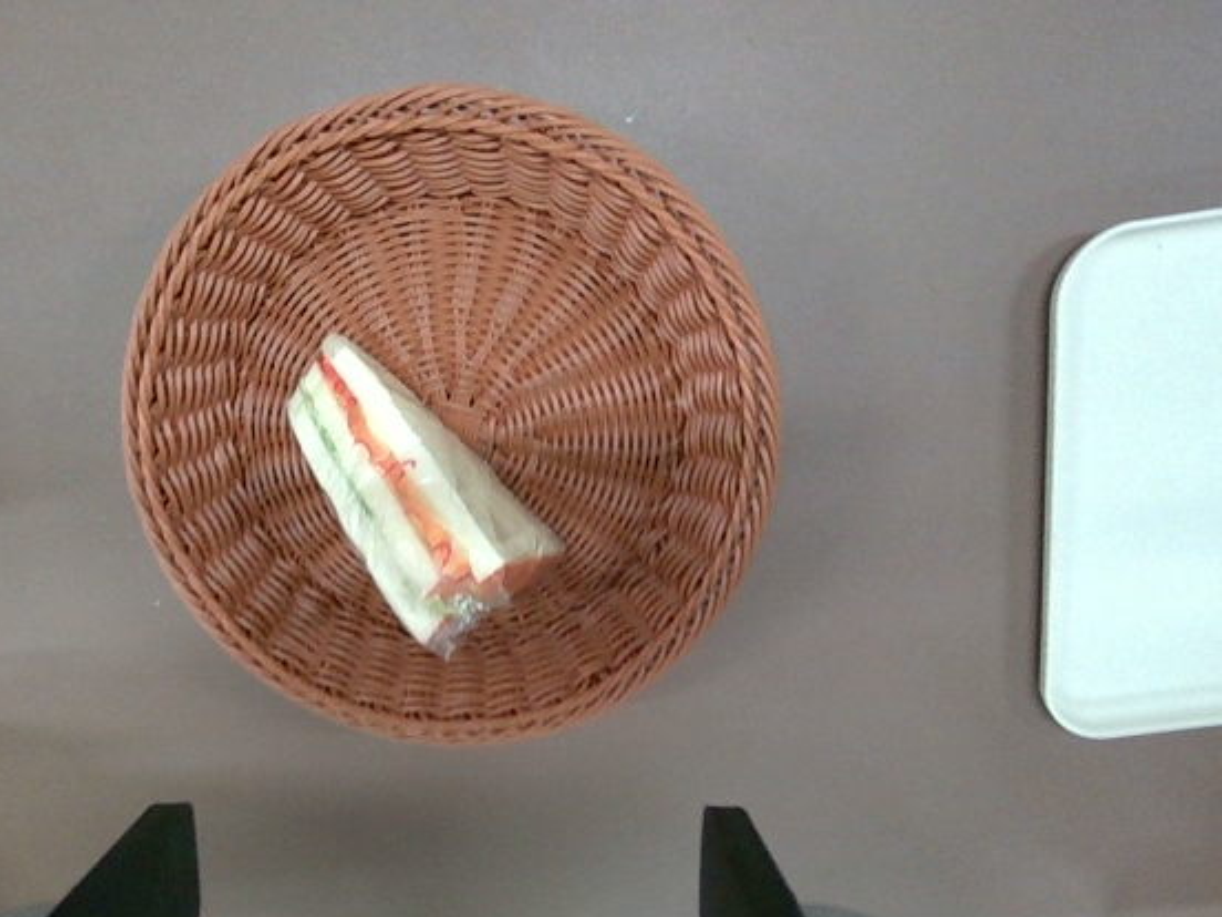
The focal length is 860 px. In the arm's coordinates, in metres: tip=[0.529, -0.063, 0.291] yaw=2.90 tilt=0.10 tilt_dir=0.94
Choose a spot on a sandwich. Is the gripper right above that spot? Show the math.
Sandwich: pixel (415, 488)
Where the gripper would land: (500, 571)
Offset right in the image ≈ -0.034 m
Offset up in the image ≈ 0.027 m
Image right, in the arm's axes = (cos(yaw), sin(yaw)) = (cos(2.90), sin(2.90)) = (-0.971, 0.239)
Image up, in the arm's axes = (-sin(yaw), cos(yaw)) = (-0.239, -0.971)
Move = offset right × image right + offset up × image up = -0.034 × (-0.971, 0.239) + 0.027 × (-0.239, -0.971) = (0.027, -0.034) m
Target = tip + move = (0.529, -0.063) + (0.027, -0.034) = (0.556, -0.097) m
Distance to move = √(0.027² + (-0.034)²) = 0.043 m
Lined up (within 0.02 m)? 0.043 ≥ 0.02, so no
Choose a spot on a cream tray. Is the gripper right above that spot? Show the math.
Cream tray: pixel (1145, 466)
Where the gripper would land: (500, 571)
Offset right in the image ≈ 0.319 m
Offset up in the image ≈ 0.018 m
Image right, in the arm's axes = (cos(yaw), sin(yaw)) = (cos(2.90), sin(2.90)) = (-0.971, 0.239)
Image up, in the arm's axes = (-sin(yaw), cos(yaw)) = (-0.239, -0.971)
Move = offset right × image right + offset up × image up = 0.319 × (-0.971, 0.239) + 0.018 × (-0.239, -0.971) = (-0.314, 0.059) m
Target = tip + move = (0.529, -0.063) + (-0.314, 0.059) = (0.215, -0.004) m
Distance to move = √((-0.314)² + 0.059²) = 0.319 m
Lined up (within 0.02 m)? 0.319 ≥ 0.02, so no
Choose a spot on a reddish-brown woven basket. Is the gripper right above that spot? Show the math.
Reddish-brown woven basket: pixel (691, 289)
Where the gripper would land: (500, 571)
Offset right in the image ≈ 0.080 m
Offset up in the image ≈ 0.103 m
Image right, in the arm's axes = (cos(yaw), sin(yaw)) = (cos(2.90), sin(2.90)) = (-0.971, 0.239)
Image up, in the arm's axes = (-sin(yaw), cos(yaw)) = (-0.239, -0.971)
Move = offset right × image right + offset up × image up = 0.080 × (-0.971, 0.239) + 0.103 × (-0.239, -0.971) = (-0.102, -0.081) m
Target = tip + move = (0.529, -0.063) + (-0.102, -0.081) = (0.427, -0.144) m
Distance to move = √((-0.102)² + (-0.081)²) = 0.130 m
Lined up (within 0.02 m)? 0.130 ≥ 0.02, so no
